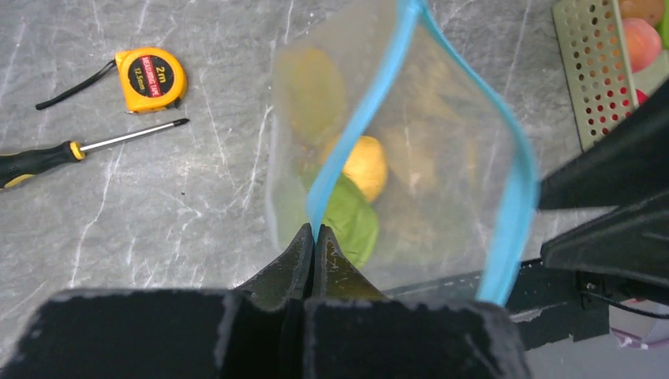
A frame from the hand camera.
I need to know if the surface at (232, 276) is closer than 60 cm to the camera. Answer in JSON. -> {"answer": true}
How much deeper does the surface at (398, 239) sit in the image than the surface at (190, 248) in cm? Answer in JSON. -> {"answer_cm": 5.8}
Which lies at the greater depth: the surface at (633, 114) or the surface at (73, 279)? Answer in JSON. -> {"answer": "surface at (73, 279)"}
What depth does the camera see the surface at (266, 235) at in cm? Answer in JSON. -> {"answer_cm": 36.8}
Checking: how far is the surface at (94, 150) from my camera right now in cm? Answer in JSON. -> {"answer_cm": 32.4}
